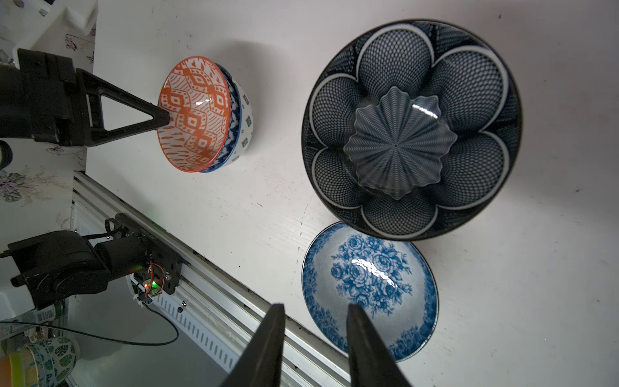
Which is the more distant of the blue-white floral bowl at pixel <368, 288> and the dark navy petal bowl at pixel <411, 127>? The blue-white floral bowl is farther.
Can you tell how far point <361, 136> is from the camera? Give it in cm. I'd estimate 16.7 cm.
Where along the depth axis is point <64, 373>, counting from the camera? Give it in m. Depth: 0.513 m.
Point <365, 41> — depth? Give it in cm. Roughly 12.6 cm.
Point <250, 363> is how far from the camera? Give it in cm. Point <250, 363> sits about 6.4 cm away.
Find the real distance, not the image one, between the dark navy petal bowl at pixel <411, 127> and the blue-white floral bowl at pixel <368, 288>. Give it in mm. approx 157 mm
